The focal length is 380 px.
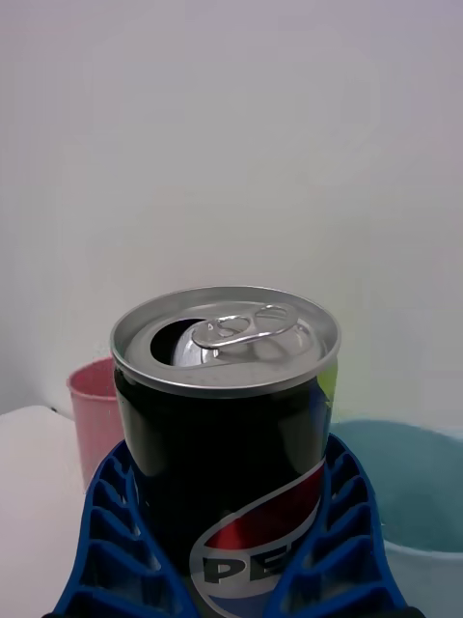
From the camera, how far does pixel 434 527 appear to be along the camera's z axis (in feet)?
1.117

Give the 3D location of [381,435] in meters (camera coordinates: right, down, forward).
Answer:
(0.149, 0.120, 0.366)

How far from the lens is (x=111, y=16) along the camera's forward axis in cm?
53.9

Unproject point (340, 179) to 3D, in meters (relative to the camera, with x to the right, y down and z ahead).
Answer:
(0.117, -0.138, 0.392)

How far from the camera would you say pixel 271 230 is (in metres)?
0.451

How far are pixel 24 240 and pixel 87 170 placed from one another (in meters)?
0.265

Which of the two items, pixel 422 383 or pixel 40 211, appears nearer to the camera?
pixel 422 383

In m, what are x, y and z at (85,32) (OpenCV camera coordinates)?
(-0.218, -0.428, 0.574)

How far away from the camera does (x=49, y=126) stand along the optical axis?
26.35 inches

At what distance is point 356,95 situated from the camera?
371 millimetres

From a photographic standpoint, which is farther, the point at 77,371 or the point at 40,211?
the point at 40,211

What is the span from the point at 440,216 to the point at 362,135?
0.365 feet

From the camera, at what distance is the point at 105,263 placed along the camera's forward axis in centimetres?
65.7

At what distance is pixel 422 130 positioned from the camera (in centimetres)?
34.3

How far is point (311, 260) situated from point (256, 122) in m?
0.175

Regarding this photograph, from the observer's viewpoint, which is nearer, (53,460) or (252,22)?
(252,22)

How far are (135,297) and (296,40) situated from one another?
0.417 metres

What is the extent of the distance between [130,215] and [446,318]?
460 millimetres

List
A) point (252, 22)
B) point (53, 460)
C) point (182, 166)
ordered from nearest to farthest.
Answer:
point (252, 22), point (182, 166), point (53, 460)

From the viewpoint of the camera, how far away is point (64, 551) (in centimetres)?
49.2

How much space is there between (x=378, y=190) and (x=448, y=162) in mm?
62

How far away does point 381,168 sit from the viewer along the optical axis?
36.7 centimetres

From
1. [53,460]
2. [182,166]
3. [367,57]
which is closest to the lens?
[367,57]
